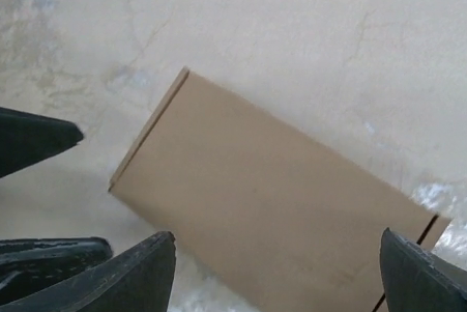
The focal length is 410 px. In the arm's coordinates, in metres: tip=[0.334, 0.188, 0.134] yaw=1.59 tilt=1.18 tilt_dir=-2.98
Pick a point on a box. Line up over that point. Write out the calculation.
Box: at (284, 216)
Spot straight below the gripper: (317, 258)
Offset right in the picture ≈ -0.018 m
Offset up in the picture ≈ 0.023 m
Picture right, in the arm's axes = (cos(yaw), sin(yaw)) = (cos(1.59), sin(1.59)) = (-0.019, 1.000)
Picture up, in the arm's axes = (-sin(yaw), cos(yaw)) = (-1.000, -0.019)
Move = offset right × picture right + offset up × picture up = -0.018 × (-0.019, 1.000) + 0.023 × (-1.000, -0.019) = (-0.023, -0.018) m
Target = tip + move = (0.334, 0.188) + (-0.023, -0.018) = (0.311, 0.170) m
Length of the move = √((-0.023)² + (-0.018)²) = 0.029 m
Lined up to begin with (within 0.02 m)? 0.029 ≥ 0.02, so no
